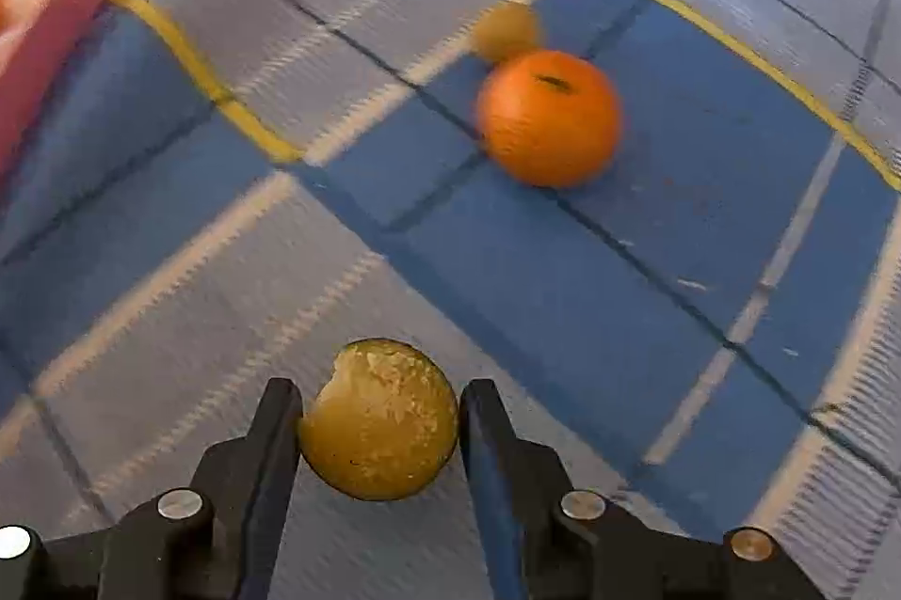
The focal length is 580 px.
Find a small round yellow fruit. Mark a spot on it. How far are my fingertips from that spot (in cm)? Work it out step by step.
Where the fingertips would meet: pixel (384, 400), depth ~ 12.9 cm
Small round yellow fruit: pixel (378, 419), depth ~ 10.8 cm
Ahead = object depth - fingertip depth = 10.8 - 12.9 = -2.1 cm
Right of the fingertips ~ -0.1 cm
Down from the fingertips ~ -0.2 cm
Straight-line distance = sqrt(ahead**2 + right**2 + down**2) = sqrt((-2.1)**2 + (-0.1)**2 + (-0.2)**2) = 2.1 cm
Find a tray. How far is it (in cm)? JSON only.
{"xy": [16, 120], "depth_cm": 18.7}
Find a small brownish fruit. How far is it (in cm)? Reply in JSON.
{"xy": [506, 27], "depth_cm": 17.7}
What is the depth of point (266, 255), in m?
0.167
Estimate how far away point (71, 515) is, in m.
0.133
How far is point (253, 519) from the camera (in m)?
0.079
